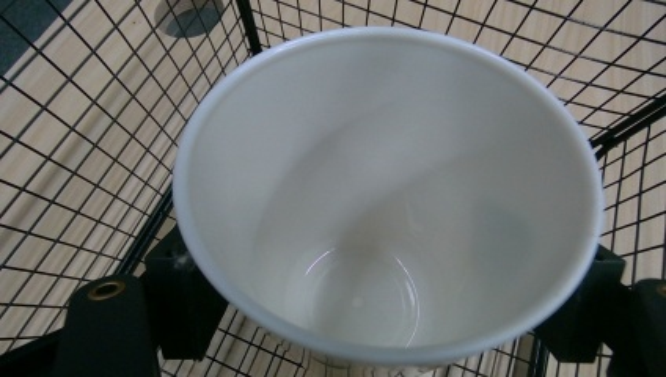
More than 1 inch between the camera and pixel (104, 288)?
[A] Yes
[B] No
[A] Yes
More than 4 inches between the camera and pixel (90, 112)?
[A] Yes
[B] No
[A] Yes
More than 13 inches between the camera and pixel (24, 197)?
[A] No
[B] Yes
[A] No
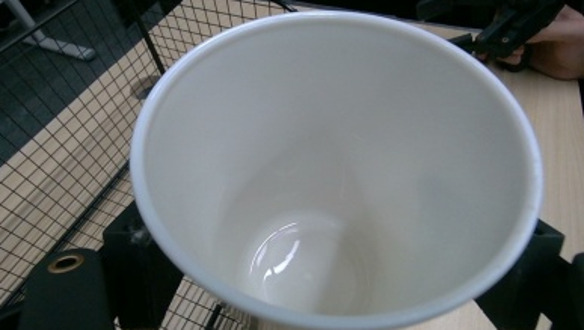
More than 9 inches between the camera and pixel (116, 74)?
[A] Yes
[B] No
[A] Yes
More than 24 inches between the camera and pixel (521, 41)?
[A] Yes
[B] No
[B] No
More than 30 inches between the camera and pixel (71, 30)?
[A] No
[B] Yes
[B] Yes
